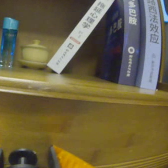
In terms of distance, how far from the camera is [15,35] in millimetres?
368

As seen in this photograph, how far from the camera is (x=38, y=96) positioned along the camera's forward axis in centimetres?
13.1

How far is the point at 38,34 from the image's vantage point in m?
0.463

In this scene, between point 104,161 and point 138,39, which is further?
point 138,39

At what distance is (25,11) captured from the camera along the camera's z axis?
440mm

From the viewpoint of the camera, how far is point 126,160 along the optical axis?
18.1cm

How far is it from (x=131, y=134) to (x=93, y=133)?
0.170ft

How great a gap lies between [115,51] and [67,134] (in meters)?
0.251

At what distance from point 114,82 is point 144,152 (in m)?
0.168

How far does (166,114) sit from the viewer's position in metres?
0.195

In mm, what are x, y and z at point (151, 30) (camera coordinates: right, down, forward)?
(133, -108, 272)

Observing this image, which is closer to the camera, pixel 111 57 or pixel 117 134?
pixel 117 134

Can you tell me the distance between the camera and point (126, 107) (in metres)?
0.165

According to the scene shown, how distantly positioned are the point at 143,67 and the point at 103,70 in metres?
0.163

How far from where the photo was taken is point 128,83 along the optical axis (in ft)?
0.989

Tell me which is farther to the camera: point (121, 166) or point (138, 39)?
point (138, 39)

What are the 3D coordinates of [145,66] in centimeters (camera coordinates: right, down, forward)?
(11.2, -3.5, 27.9)
